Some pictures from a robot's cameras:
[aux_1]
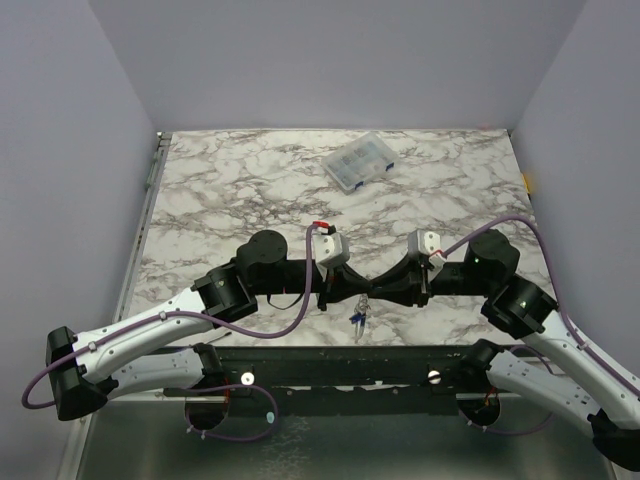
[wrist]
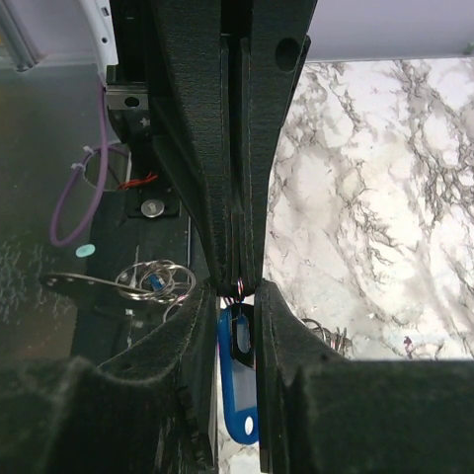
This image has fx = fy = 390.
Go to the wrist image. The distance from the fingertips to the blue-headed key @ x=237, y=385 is 1.4 inches.
